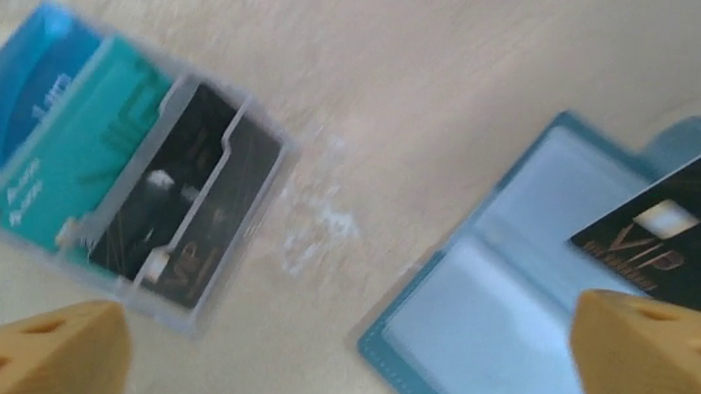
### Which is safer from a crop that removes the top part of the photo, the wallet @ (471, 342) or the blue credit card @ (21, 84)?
the wallet

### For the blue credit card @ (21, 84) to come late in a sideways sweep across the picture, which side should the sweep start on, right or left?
right

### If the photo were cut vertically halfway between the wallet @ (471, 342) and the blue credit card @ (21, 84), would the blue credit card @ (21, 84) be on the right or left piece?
left

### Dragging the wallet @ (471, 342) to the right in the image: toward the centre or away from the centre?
away from the centre

